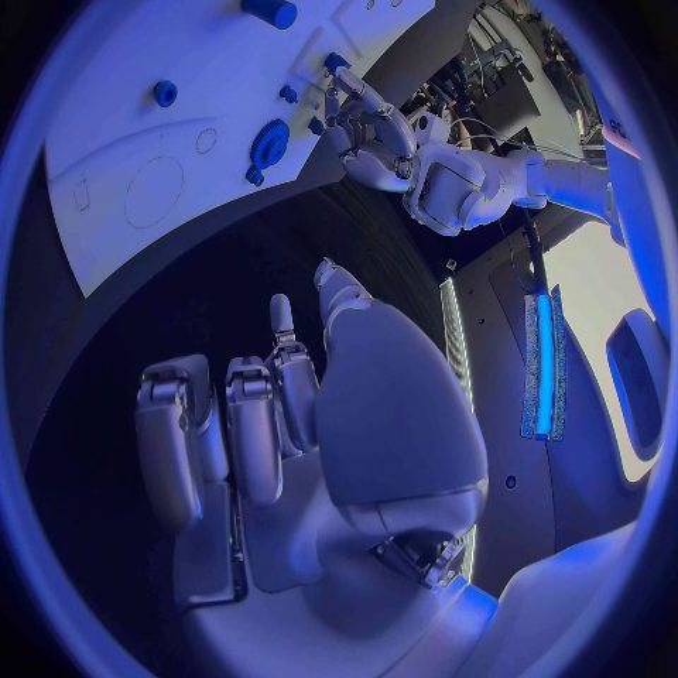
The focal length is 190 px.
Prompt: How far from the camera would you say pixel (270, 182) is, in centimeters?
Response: 29.1

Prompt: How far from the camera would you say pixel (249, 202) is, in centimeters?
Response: 31.6

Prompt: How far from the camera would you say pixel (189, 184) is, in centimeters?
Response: 14.3

